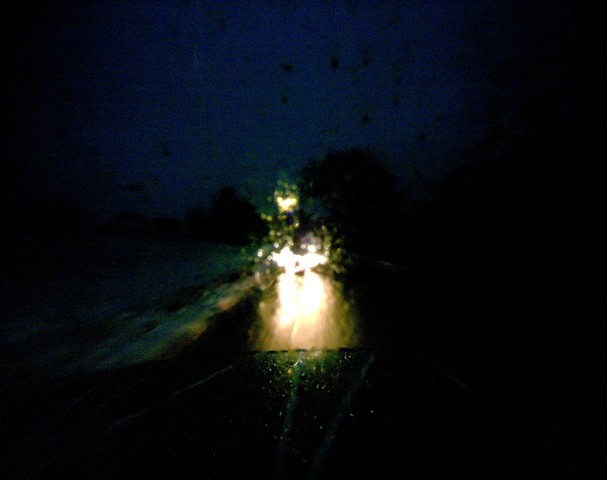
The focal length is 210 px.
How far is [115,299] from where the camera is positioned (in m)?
6.69

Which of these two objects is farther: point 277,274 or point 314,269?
point 314,269

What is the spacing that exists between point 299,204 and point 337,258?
18.1 meters

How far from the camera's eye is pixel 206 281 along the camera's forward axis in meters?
10.4

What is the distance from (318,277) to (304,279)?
133 cm

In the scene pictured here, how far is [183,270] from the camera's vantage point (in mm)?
12958

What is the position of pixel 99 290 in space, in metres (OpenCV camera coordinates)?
(-7.11, 1.67, 7.40)

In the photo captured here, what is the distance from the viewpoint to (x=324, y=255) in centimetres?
2357

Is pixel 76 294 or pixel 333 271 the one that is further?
pixel 333 271

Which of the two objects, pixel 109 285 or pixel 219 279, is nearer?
pixel 109 285

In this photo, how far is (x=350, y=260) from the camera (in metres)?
19.2

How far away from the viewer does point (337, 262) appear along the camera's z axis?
16712 millimetres

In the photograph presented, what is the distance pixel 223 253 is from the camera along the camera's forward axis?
27.3 m

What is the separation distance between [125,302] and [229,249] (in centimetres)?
2999

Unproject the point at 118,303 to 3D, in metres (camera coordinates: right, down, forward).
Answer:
(-5.50, 1.79, 6.28)

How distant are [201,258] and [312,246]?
1304cm

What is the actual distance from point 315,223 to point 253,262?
5646 centimetres

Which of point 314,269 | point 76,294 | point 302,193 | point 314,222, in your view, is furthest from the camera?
point 314,222

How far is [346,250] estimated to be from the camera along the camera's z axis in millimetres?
35426

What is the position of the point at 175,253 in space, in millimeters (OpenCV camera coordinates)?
(-13799, 1184, 22809)

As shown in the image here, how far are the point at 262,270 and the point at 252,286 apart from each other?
16.7ft

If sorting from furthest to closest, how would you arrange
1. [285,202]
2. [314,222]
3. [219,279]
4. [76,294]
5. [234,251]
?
[314,222]
[234,251]
[285,202]
[219,279]
[76,294]

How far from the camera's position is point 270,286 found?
7902mm
